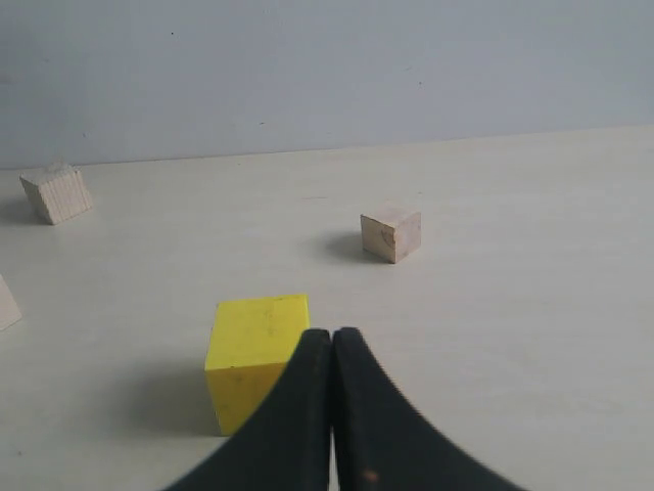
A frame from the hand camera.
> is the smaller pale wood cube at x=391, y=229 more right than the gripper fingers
Yes.
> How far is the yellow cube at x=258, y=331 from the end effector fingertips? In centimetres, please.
19.8 cm.
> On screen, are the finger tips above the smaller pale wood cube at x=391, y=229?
No.
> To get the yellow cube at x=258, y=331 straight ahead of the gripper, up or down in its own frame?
Down.
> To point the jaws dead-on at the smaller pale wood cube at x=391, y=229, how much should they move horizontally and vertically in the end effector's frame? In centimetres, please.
Right 6.0 cm and down 8.2 cm.
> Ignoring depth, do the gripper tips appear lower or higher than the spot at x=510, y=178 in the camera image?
Lower.
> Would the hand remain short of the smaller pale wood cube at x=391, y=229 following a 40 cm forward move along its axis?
No.
